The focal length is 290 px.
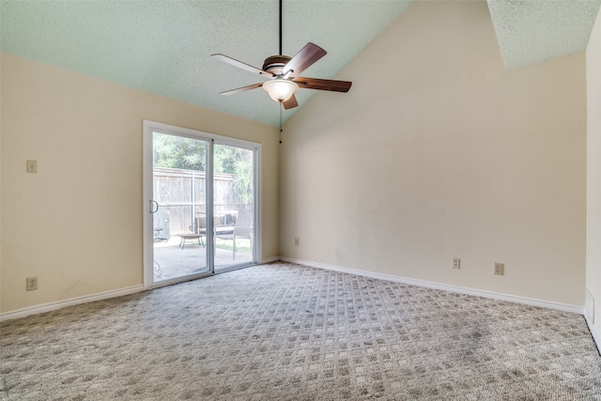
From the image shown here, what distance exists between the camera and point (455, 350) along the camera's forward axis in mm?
2047

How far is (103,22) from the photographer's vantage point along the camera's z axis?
2.53 meters

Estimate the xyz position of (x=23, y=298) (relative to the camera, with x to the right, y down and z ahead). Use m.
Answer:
(-2.50, 0.88, 2.60)

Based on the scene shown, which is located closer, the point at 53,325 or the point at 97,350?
the point at 97,350

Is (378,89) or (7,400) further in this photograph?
(378,89)

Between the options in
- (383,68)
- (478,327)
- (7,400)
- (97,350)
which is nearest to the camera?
(7,400)

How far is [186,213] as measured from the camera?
3.86 metres

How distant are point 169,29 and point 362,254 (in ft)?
11.4

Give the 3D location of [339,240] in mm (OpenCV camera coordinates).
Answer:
(578, 599, 4281)

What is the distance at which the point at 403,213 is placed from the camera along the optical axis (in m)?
3.69

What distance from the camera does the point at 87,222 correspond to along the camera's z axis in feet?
9.73

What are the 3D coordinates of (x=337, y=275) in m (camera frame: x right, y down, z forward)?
(0.52, 1.05, 4.05)

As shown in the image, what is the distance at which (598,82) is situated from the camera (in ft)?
7.23

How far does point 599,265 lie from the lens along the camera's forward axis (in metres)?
2.14

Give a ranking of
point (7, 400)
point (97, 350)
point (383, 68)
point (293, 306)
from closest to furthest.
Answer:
1. point (7, 400)
2. point (97, 350)
3. point (293, 306)
4. point (383, 68)

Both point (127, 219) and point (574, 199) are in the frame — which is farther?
point (127, 219)

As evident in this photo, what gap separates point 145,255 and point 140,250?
8 centimetres

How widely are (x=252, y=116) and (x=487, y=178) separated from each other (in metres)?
3.28

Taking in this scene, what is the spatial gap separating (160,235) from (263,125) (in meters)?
2.33

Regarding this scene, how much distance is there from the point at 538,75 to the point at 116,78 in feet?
14.2

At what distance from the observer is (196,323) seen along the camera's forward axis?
98.6 inches

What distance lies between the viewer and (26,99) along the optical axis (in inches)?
102

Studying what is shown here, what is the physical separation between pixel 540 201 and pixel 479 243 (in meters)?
0.70
